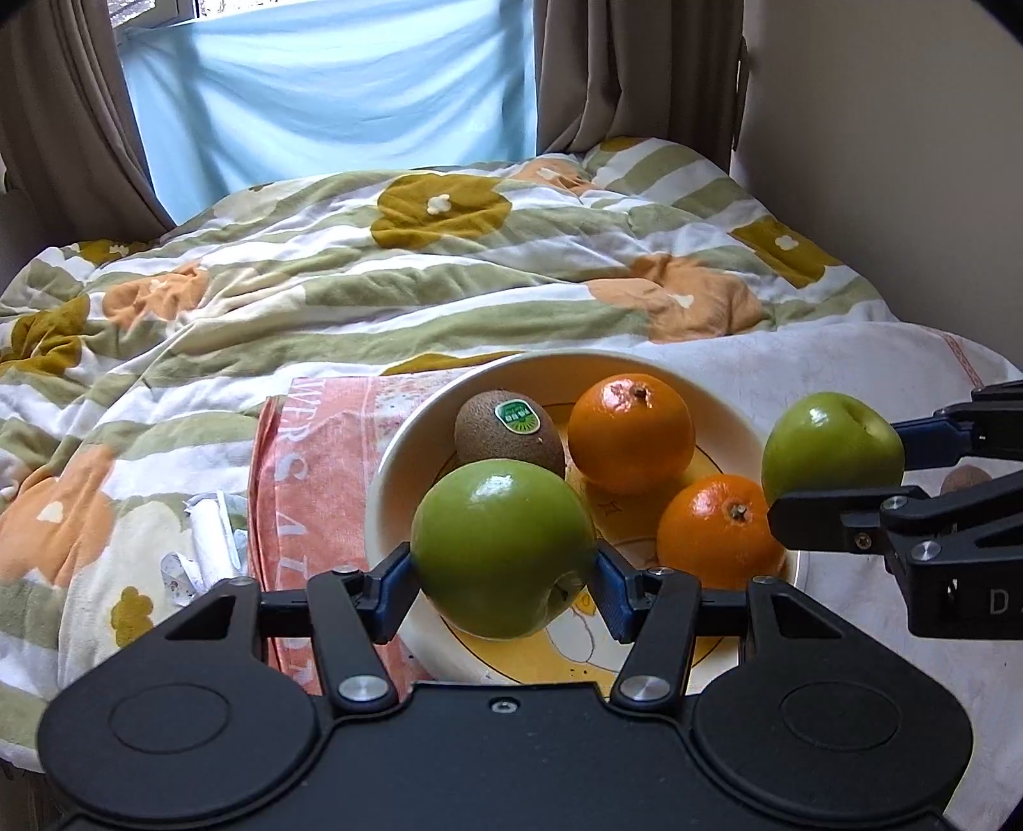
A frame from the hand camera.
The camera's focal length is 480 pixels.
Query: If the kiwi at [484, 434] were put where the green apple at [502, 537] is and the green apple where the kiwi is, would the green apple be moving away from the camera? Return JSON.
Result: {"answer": "yes"}
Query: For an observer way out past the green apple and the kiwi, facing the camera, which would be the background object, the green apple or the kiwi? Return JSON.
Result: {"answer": "the green apple"}
